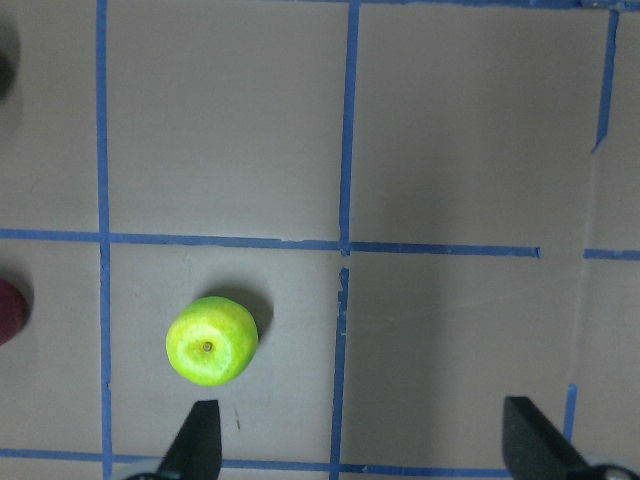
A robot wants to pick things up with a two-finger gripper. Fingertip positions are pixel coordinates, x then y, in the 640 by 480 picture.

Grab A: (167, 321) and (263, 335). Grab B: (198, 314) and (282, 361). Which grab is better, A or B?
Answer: A

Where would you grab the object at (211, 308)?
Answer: [[171, 314], [258, 357]]

